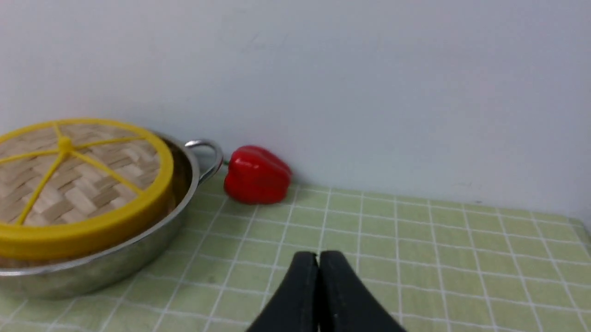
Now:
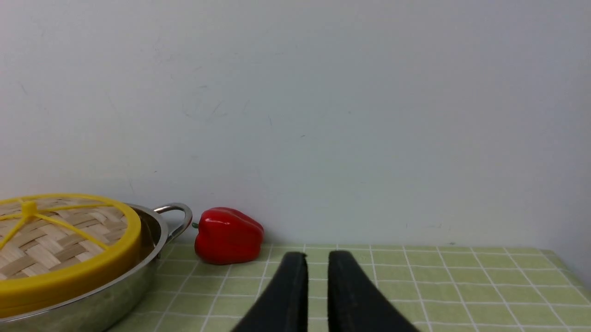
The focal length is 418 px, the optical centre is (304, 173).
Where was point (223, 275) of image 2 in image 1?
[250, 216]
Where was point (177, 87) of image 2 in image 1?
[210, 19]
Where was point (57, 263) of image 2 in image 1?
[94, 208]
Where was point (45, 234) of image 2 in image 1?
[81, 175]
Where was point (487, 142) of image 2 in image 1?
[538, 109]
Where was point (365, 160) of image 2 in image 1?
[403, 114]
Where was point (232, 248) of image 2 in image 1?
[260, 190]
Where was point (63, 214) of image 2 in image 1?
[98, 151]
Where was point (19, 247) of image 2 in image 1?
[58, 189]
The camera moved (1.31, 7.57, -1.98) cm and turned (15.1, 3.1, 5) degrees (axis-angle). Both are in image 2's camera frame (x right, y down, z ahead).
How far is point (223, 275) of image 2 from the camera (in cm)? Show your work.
Match in image 1: (250, 216)
Lens distortion: small
Without the rotation = (250, 216) rotated by (-15.1, -3.1, -5) degrees = (232, 340)
Parallax in y = 340 - 275 = 65 px
Pixels from centre = 340 - 173 = 167 px
Depth = (focal length * move down - pixels from centre * move ahead) / parallax = (418 * 7.57 - 167 * (-1.98)) / 65 = (3164.26 - (-330.66)) / 65 = 3494.92 / 65 = 53.8 cm
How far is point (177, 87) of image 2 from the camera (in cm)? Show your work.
Match in image 1: (210, 19)
Lens distortion: small
Without the rotation = (210, 19) rotated by (-15.1, -3.1, -5) degrees = (184, 143)
Parallax in y = 143 - 87 = 56 px
Pixels from centre = 143 - 173 = -30 px
Depth = (focal length * move down - pixels from centre * move ahead) / parallax = (418 * 7.57 - (-30) * (-1.98)) / 56 = (3164.26 - 59.4) / 56 = 3104.86 / 56 = 55.4 cm
